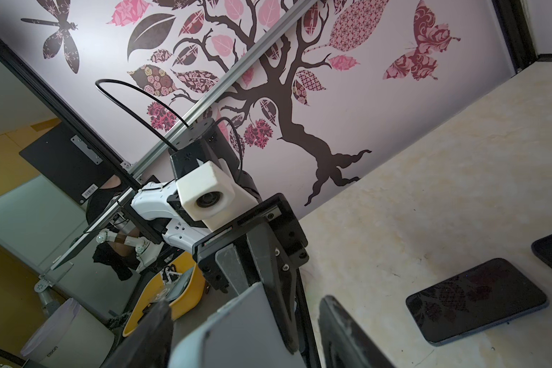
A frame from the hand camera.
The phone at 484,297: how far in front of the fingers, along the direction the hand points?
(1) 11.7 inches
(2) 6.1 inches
(2)
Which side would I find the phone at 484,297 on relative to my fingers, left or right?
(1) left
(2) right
(2)
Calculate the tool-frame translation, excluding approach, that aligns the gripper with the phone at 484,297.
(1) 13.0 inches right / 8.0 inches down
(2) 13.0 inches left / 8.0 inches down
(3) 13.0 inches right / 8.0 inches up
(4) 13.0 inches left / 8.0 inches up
(1)
